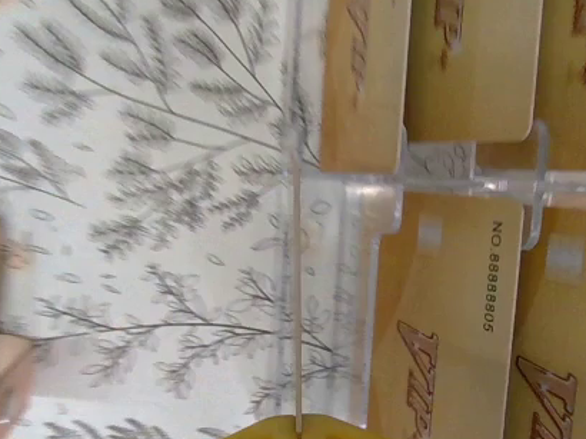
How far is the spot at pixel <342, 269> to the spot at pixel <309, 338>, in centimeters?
roughly 2.6 centimetres
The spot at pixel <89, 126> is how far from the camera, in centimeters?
roughly 18.8 centimetres
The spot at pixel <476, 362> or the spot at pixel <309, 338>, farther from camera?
the spot at pixel <309, 338>
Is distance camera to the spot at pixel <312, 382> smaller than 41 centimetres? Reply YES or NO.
YES
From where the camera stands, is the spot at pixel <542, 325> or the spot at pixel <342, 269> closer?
the spot at pixel <542, 325>
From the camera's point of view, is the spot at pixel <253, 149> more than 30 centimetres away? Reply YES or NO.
NO
